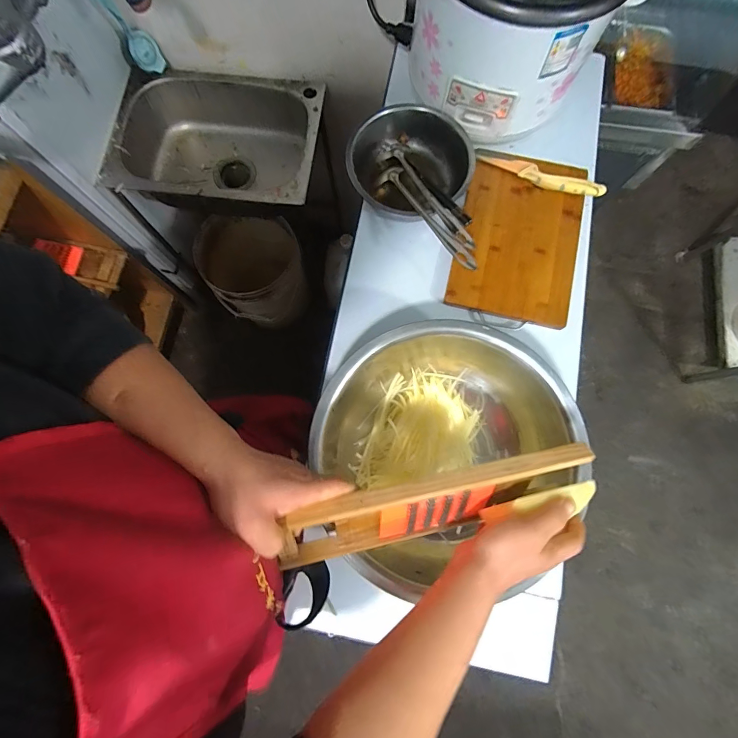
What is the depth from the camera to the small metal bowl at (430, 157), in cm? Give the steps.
Edges: (345, 160), (476, 160)
True size across the line of sight ≈ 22.2 cm
Size in pixels = 476 − 345 = 131 px
Focal length ≈ 380 px
Depth = focal length × true size ÷ size in pixels = 380 × 22.2 ÷ 131 = 64.4 cm
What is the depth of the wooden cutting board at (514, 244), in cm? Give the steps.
Edges: (529, 182), (498, 317)
True size across the line of sight ≈ 23.7 cm
Size in pixels = √((529 − 498)² + (317 − 182)²) = 139 px
Depth = focal length × true size ÷ size in pixels = 380 × 23.7 ÷ 139 = 64.8 cm
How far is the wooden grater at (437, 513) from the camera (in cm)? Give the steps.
Edges: (284, 535), (592, 460)
True size across the line of sight ≈ 33.6 cm
Size in pixels = √((592 − 284)² + (535 − 460)²) = 317 px
Depth = focal length × true size ÷ size in pixels = 380 × 33.6 ÷ 317 = 40.3 cm
